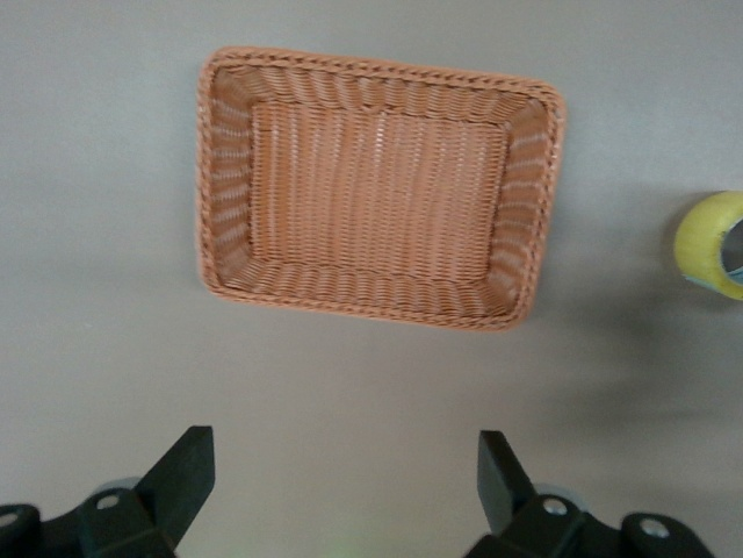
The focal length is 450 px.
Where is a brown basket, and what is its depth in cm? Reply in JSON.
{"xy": [373, 188], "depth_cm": 49.5}
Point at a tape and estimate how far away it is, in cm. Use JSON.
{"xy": [705, 227], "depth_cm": 46.1}
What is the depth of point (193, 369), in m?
0.565
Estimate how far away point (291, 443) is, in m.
0.587
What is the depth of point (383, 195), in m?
0.497
